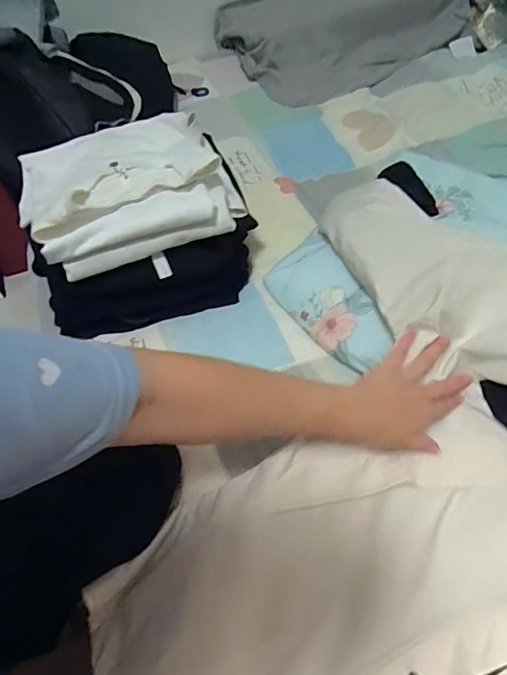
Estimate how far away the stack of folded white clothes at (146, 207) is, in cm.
60.3
